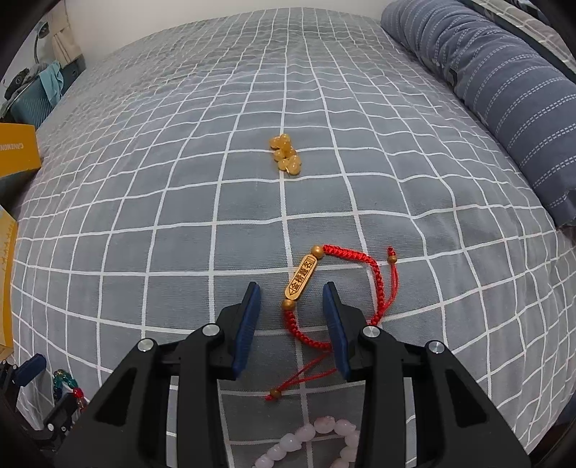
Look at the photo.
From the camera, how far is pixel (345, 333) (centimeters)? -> 7 cm
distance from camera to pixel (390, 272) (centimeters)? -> 13 cm
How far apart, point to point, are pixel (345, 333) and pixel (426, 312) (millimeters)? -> 82 mm
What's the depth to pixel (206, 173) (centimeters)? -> 17 cm
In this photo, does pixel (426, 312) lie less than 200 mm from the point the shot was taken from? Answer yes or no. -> yes
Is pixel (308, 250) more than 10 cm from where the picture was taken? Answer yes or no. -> yes
